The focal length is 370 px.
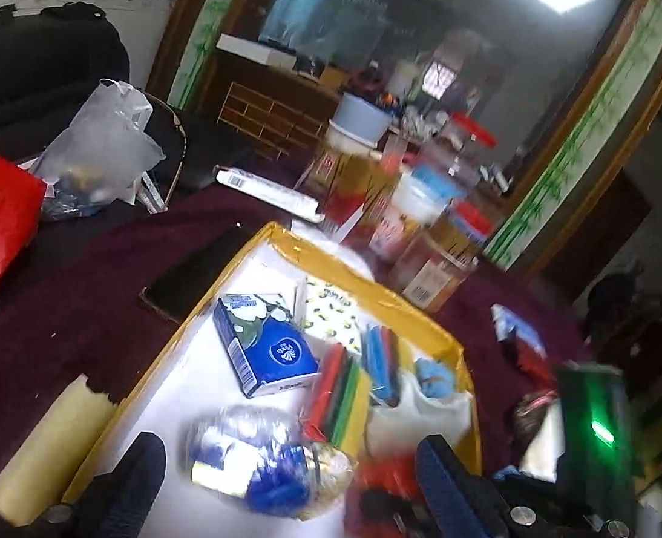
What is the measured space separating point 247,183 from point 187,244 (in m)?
0.157

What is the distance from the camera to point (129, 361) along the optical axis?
204 millimetres

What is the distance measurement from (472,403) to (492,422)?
0.316 ft

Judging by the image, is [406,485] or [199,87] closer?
[406,485]

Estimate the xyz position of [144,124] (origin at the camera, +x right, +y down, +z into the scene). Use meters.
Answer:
(-0.508, -0.435, 0.915)

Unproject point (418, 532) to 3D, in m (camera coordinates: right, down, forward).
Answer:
(0.045, 0.120, 0.139)

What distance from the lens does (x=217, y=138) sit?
1.184 meters

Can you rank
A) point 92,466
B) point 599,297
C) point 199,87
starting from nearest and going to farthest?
point 92,466
point 199,87
point 599,297

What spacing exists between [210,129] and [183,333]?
1211 millimetres

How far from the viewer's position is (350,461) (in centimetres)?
19.4

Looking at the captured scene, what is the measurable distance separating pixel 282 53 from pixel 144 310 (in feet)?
4.267

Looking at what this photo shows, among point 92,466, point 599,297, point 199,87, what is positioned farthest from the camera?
point 599,297

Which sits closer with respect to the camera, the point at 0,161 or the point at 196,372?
the point at 196,372

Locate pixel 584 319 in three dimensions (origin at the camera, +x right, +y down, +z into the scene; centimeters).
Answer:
(249.6, 36.4, 301.4)

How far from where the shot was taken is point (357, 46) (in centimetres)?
128.2

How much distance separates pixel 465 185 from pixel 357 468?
1.522 feet

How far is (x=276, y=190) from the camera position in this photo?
46.2 cm

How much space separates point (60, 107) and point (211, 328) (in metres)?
1.051

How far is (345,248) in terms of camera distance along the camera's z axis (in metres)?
0.473

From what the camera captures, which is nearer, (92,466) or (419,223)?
(92,466)

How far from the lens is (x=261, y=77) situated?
1237 mm

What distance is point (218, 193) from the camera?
41.2 cm

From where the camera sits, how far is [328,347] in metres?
0.262
